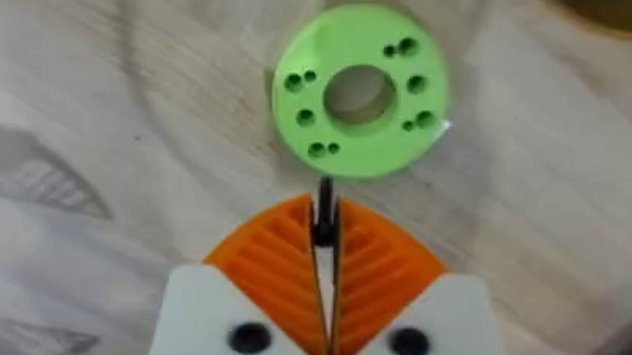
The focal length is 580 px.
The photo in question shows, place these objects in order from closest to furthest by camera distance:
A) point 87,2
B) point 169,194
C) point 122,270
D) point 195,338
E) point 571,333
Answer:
point 195,338 < point 87,2 < point 169,194 < point 122,270 < point 571,333

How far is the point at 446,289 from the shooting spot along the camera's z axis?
156 mm

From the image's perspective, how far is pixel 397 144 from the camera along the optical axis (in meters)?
0.30

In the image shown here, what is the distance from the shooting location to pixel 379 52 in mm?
277

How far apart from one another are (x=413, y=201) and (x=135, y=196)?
16.3 cm

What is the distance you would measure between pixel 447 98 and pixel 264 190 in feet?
0.38

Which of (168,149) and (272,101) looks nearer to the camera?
(272,101)

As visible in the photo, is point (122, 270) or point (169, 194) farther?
point (122, 270)

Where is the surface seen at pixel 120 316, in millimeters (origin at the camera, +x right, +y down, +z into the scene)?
(-129, 92, 379)

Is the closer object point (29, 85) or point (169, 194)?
point (29, 85)

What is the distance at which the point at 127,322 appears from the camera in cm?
38.2

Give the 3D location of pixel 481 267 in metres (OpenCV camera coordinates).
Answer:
(0.104, 0.057, 0.364)

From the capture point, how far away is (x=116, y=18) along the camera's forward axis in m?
0.29

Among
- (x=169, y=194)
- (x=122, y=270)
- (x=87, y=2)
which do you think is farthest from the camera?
(x=122, y=270)

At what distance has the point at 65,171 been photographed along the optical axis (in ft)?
1.08

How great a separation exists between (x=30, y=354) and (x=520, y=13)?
375 mm

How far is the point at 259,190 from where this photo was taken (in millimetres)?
336

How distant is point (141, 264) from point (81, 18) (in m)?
0.15

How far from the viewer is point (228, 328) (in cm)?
14.4

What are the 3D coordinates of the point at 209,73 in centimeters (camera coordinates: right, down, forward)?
(-5.6, -5.4, 30.3)

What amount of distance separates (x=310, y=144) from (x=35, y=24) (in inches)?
5.89

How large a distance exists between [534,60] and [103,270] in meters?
0.28

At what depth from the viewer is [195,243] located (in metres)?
0.35
